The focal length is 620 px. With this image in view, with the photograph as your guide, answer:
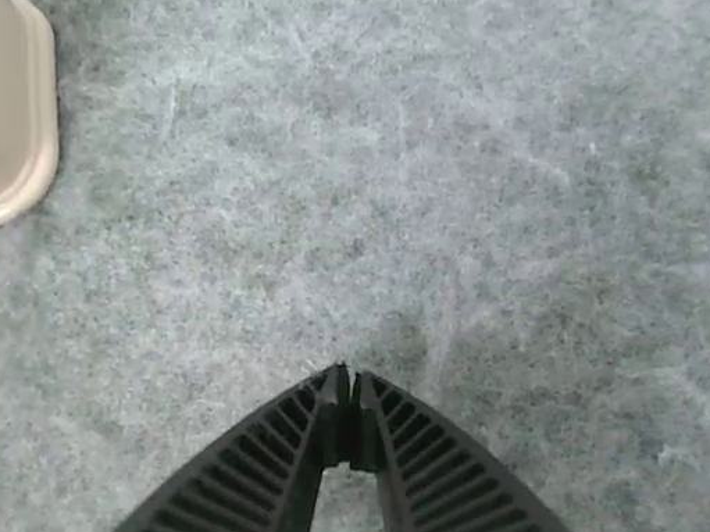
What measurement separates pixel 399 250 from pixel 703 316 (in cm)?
6.9

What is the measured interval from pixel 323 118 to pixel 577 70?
2.57 inches

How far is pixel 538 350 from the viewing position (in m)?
0.137

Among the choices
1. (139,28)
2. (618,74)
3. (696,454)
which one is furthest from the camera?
(139,28)

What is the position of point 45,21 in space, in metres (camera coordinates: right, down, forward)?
(-0.084, -0.066, 0.178)

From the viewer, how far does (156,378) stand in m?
0.150

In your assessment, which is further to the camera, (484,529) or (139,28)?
(139,28)

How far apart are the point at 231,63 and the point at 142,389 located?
0.288 feet

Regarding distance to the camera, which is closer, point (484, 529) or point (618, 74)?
point (484, 529)

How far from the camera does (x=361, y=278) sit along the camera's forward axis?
0.149m

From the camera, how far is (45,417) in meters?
0.151

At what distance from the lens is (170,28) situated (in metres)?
0.178

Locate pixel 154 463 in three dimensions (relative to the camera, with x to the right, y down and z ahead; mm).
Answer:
(-45, 45, 144)

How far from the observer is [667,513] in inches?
4.84

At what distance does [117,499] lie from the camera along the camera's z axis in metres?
0.143

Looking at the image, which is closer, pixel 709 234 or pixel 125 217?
pixel 709 234

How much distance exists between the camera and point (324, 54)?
0.169 meters

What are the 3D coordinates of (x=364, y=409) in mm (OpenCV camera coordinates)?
(2, 27, 120)

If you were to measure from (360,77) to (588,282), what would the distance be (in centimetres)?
7.8

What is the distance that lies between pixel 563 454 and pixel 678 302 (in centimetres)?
4.3

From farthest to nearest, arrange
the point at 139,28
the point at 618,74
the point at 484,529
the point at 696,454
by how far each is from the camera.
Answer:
the point at 139,28
the point at 618,74
the point at 696,454
the point at 484,529

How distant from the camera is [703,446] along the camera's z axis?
125mm

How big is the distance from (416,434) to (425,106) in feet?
0.283
